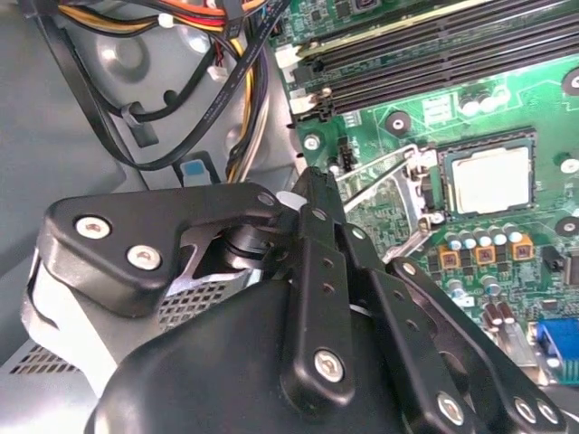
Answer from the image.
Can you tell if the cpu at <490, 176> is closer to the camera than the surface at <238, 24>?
No

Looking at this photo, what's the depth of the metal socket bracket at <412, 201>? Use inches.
7.7 in

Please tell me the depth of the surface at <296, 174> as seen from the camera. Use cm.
20.7 cm

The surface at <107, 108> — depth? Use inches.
8.1 in

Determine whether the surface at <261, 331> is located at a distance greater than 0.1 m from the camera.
No

